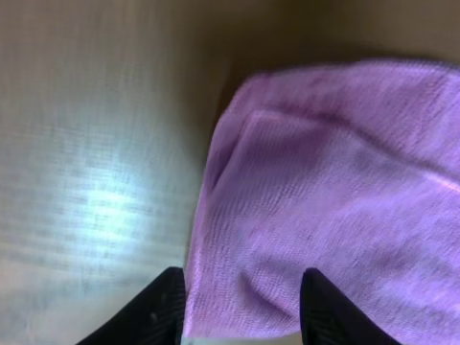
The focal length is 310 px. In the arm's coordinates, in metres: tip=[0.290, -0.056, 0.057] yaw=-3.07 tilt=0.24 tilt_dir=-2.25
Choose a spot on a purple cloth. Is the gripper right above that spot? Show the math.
Purple cloth: pixel (375, 176)
Spot straight below the gripper: (219, 215)
Offset right in the picture ≈ 0.077 m
Offset up in the picture ≈ 0.016 m
Picture right, in the arm's axes = (cos(yaw), sin(yaw)) = (cos(-3.07), sin(-3.07)) = (-0.997, -0.072)
Picture up, in the arm's axes = (-sin(yaw), cos(yaw)) = (0.072, -0.997)
Move = offset right × picture right + offset up × picture up = 0.077 × (-0.997, -0.072) + 0.016 × (0.072, -0.997) = (-0.076, -0.021) m
Target = tip + move = (0.290, -0.056) + (-0.076, -0.021) = (0.214, -0.077) m
Length of the move = √((-0.076)² + (-0.021)²) = 0.079 m
Lined up (within 0.02 m)? 0.079 ≥ 0.02, so no
